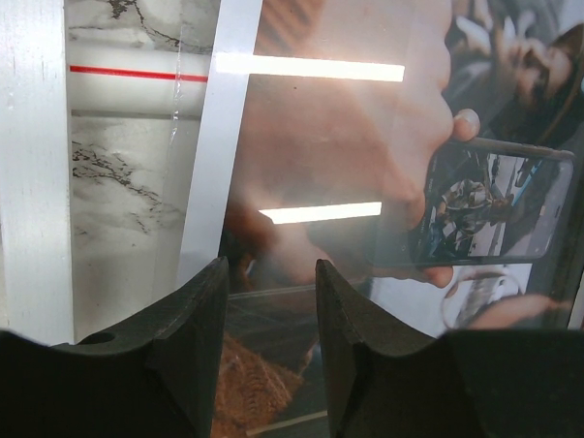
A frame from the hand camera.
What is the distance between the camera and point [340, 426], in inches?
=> 3.0 in.
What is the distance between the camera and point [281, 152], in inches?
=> 6.6 in.
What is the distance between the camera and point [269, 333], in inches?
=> 7.3 in.
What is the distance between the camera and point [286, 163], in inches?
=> 6.6 in.
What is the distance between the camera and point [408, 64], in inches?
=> 7.0 in.
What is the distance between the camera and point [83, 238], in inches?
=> 6.6 in.
